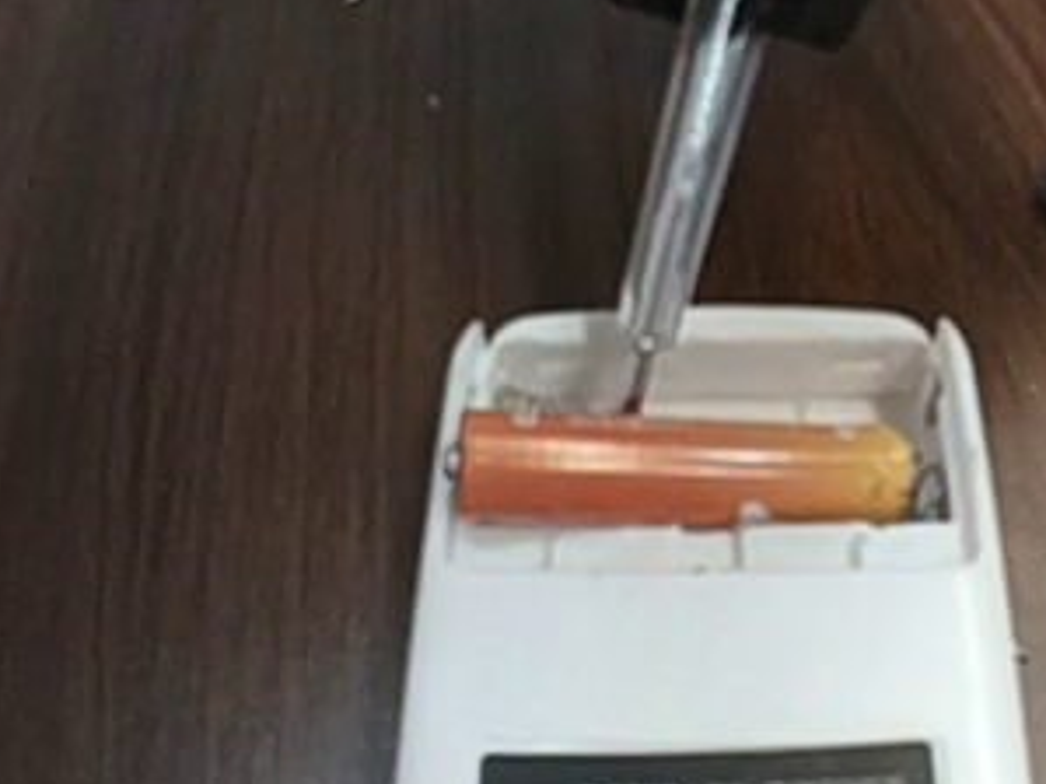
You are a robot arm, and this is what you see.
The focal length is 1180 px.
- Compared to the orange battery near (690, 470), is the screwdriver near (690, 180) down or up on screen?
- Up
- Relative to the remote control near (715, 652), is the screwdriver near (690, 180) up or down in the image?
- Up
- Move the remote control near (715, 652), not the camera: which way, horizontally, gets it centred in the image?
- Left
